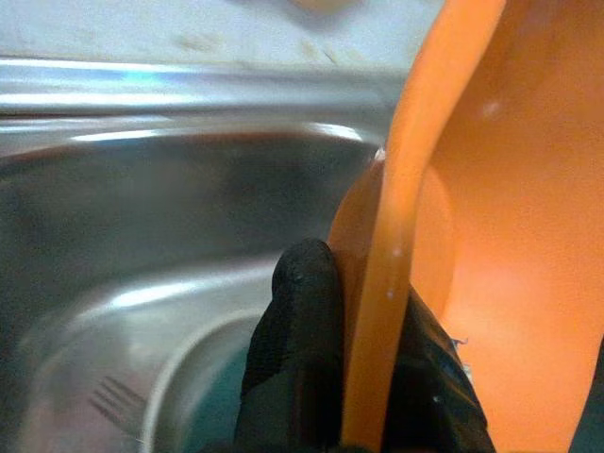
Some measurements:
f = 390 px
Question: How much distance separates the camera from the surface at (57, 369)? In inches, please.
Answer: 10.9 in

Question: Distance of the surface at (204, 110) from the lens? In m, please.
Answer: 0.334 m

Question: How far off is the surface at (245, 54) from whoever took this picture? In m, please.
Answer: 0.364 m

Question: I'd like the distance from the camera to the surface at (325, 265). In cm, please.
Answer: 7.6 cm

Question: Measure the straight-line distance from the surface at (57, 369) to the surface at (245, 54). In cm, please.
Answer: 31.1 cm

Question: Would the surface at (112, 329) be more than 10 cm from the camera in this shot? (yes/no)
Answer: Yes

